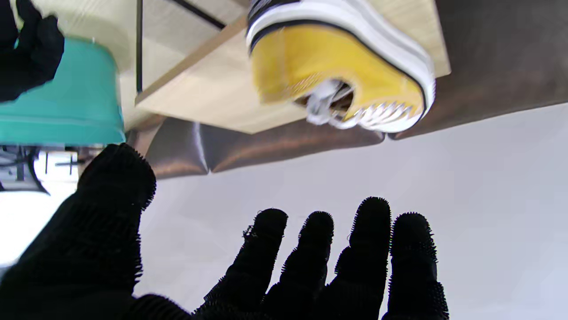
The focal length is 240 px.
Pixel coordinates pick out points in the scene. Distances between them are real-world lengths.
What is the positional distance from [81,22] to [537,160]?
612mm

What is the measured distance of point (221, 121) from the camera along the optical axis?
0.35m

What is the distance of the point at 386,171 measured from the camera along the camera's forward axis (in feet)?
1.00

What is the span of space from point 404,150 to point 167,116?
0.57m

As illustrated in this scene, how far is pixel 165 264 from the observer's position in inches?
21.56

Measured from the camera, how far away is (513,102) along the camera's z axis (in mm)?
234

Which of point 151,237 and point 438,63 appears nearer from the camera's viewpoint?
point 438,63

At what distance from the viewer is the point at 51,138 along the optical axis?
443 mm

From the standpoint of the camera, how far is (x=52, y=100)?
348 millimetres

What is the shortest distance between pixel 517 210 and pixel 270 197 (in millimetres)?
305

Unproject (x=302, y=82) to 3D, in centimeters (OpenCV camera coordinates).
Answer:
(1.3, -4.3, 12.1)

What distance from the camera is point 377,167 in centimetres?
31.3

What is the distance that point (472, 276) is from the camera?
0.24m

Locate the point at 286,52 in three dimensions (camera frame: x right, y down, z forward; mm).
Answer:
(4, -58, 119)

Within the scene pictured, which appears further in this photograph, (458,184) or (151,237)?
(151,237)

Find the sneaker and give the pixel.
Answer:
[337,66]

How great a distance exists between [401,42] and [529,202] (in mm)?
194

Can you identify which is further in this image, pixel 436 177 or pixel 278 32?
pixel 436 177
